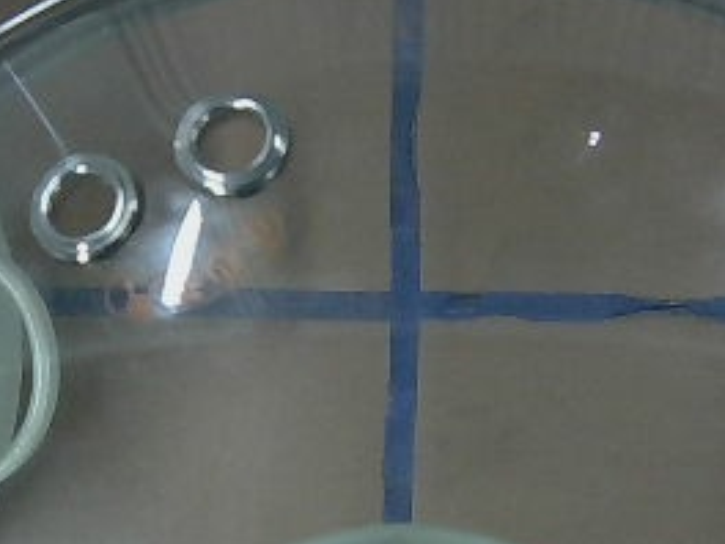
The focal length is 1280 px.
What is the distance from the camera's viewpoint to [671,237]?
1.421 ft

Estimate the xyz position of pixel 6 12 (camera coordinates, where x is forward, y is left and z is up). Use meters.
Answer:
(0.433, 0.120, 0.087)

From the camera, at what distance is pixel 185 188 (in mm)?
418

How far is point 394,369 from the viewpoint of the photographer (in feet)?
1.432

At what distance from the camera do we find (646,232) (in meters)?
0.433

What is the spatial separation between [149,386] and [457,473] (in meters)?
0.110

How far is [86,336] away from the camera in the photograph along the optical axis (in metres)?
0.431

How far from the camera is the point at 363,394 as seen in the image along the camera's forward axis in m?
0.437

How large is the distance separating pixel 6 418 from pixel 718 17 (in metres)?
0.229

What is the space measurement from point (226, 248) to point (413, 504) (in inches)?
4.29

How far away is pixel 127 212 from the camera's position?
41.3cm

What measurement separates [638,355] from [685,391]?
0.066ft

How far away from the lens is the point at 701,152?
416 millimetres

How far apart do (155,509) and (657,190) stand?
201mm

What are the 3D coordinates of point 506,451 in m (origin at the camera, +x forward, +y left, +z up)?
(0.438, -0.049, -0.062)

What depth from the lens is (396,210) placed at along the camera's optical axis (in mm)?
432

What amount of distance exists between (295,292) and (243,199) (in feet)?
0.118

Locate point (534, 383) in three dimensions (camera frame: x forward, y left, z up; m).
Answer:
(0.437, -0.058, -0.038)
